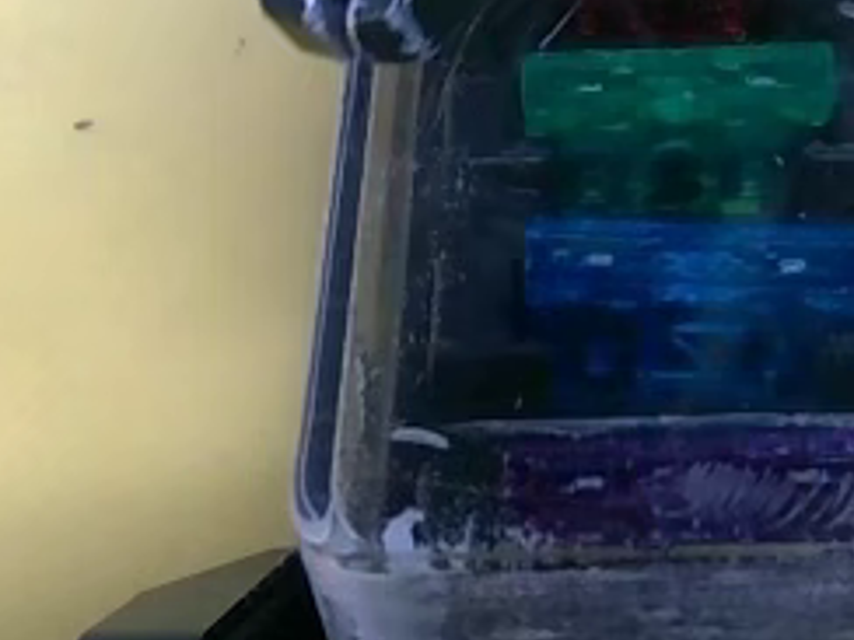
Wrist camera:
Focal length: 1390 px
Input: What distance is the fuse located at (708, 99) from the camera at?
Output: 8.5 cm
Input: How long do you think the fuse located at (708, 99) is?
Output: 1.9 cm
